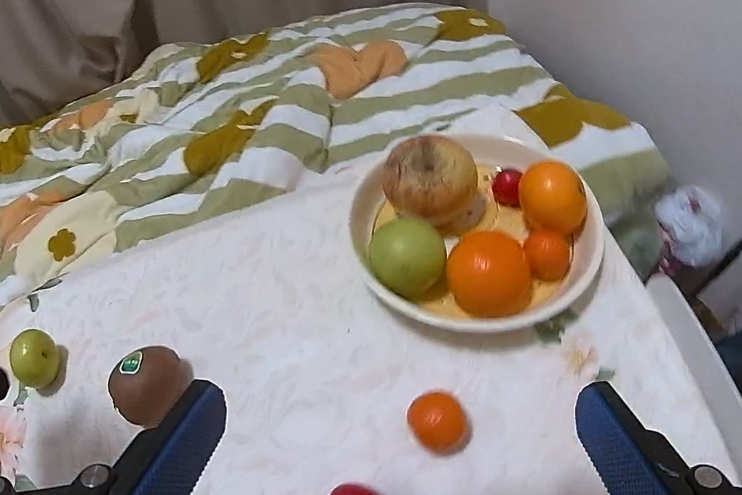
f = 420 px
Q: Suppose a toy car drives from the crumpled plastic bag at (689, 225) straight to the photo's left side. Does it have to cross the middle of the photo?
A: yes
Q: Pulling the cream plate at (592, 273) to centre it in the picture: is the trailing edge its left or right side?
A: right
